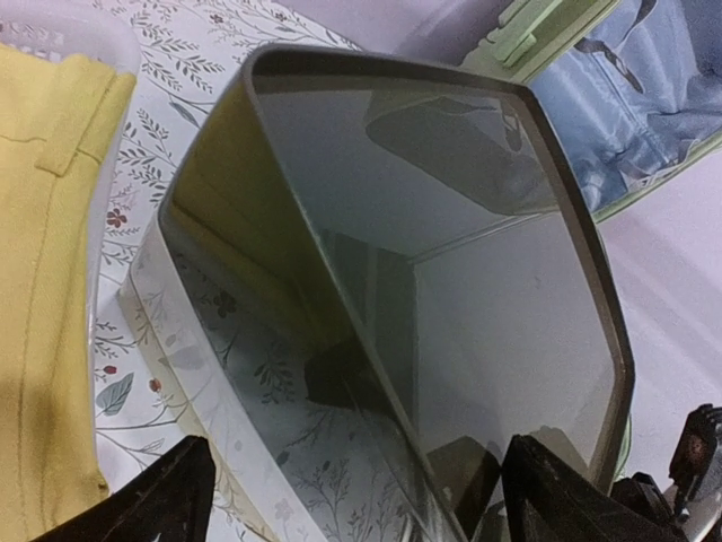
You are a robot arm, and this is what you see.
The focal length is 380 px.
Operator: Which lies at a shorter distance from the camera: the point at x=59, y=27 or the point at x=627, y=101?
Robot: the point at x=59, y=27
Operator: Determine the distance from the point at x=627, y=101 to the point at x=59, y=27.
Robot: 0.719 m
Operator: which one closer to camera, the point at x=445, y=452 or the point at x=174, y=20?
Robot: the point at x=445, y=452
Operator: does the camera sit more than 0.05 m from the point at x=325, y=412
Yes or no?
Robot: yes
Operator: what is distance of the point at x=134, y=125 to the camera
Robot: 0.253 m
